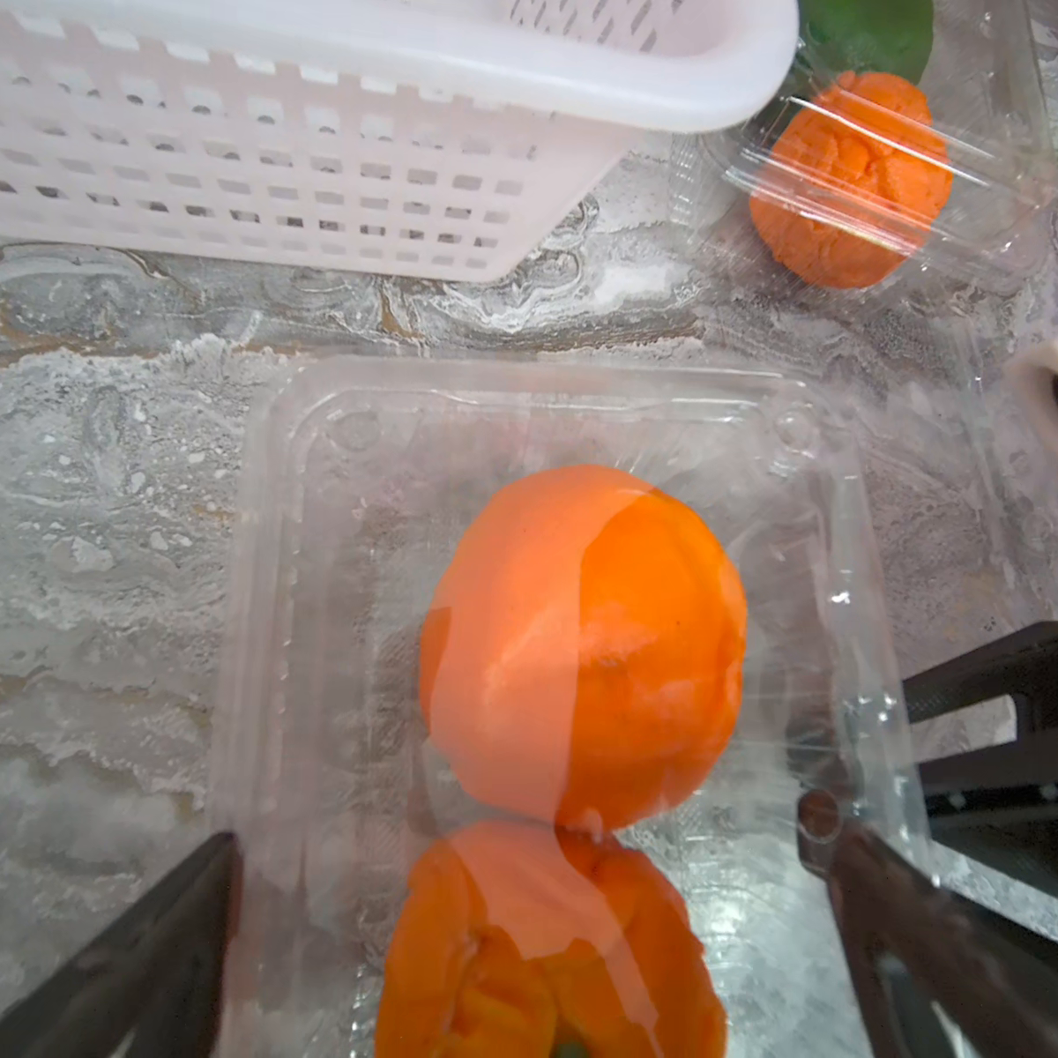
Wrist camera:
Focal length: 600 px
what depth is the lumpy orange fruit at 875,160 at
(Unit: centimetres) I'd estimate 20.1 cm.
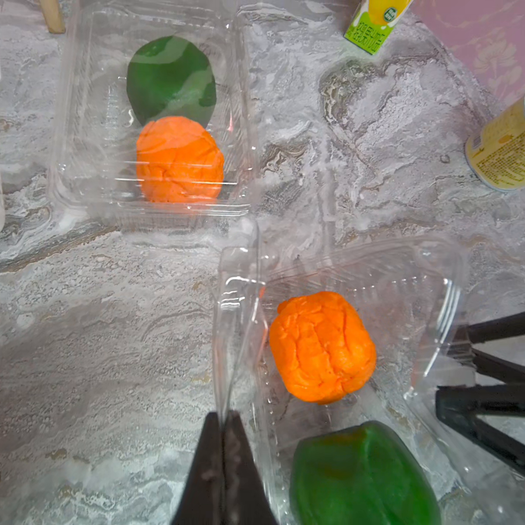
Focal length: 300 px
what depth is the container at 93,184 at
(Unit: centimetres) I'd estimate 24.1 cm.
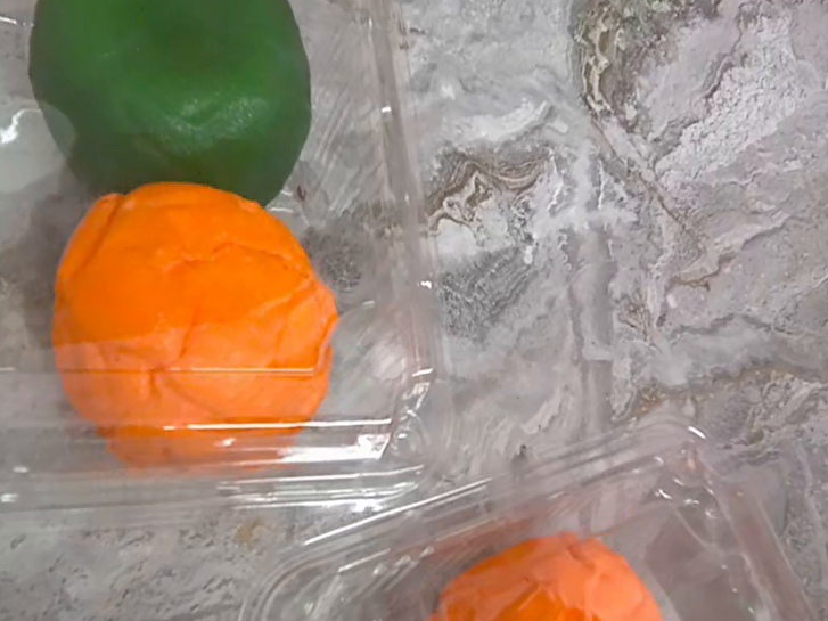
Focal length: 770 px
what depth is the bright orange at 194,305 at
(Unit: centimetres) I'd estimate 16.3 cm.
